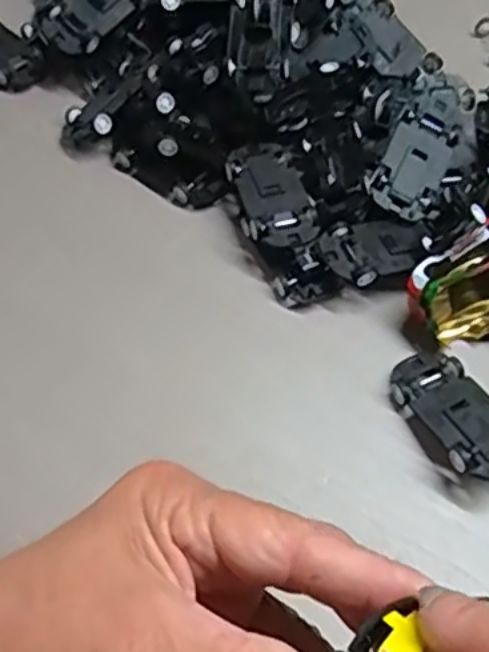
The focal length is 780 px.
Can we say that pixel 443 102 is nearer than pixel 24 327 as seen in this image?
Yes

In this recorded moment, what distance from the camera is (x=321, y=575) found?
190mm

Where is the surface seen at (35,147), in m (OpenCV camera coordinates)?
(-0.109, -0.093, 0.412)

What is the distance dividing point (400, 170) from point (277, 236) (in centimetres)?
6.8

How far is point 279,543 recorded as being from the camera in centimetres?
19.3

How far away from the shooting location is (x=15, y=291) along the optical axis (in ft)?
1.368

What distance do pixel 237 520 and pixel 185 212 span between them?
21.2cm

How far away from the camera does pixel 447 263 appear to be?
332mm

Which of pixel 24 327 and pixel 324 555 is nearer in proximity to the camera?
pixel 324 555

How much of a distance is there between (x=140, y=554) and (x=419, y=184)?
0.764ft

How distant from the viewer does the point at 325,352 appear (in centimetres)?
33.9

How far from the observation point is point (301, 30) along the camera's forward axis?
37.9 cm

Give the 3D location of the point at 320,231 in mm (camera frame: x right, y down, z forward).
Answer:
(34, -42, 347)

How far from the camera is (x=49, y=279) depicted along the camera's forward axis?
41.7 centimetres

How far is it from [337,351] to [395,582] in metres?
0.158

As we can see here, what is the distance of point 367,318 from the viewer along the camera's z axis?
345mm

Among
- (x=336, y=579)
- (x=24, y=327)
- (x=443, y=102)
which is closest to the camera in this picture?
(x=336, y=579)

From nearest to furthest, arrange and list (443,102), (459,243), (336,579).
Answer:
1. (336,579)
2. (459,243)
3. (443,102)

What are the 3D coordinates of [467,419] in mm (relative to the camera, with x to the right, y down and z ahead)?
(87, 36, 303)

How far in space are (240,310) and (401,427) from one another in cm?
9.1

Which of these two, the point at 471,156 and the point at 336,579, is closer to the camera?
the point at 336,579

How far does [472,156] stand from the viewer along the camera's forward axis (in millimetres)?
383

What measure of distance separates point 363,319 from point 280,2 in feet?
0.508
